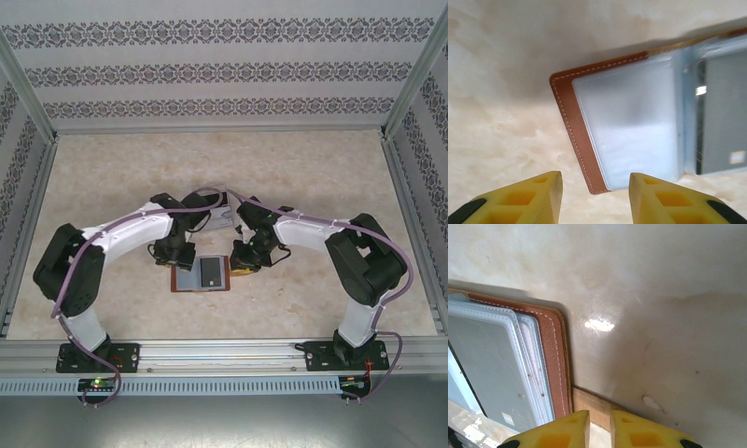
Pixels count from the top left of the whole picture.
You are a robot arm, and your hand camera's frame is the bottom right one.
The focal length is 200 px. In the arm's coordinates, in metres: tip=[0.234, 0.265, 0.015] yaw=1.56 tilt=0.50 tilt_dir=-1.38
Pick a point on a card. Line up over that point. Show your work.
Card: at (485, 363)
Where the gripper would land: (605, 411)
Gap right in the image ≈ -0.069 m
Gap up in the image ≈ 0.014 m
Image right, in the arm's axes = (cos(yaw), sin(yaw)) = (cos(1.56), sin(1.56)) = (0.011, 1.000)
Image up, in the arm's axes = (-sin(yaw), cos(yaw)) = (-1.000, 0.011)
Move = gap right × image right + gap up × image up = -0.069 × (0.011, 1.000) + 0.014 × (-1.000, 0.011) = (-0.015, -0.069) m
New position = tip + move = (0.234, 0.265) + (-0.015, -0.069) = (0.219, 0.196) m
Length of the move = √((-0.015)² + (-0.069)²) = 0.071 m
Lined up already (within 0.02 m)? 0.071 ≥ 0.02, so no
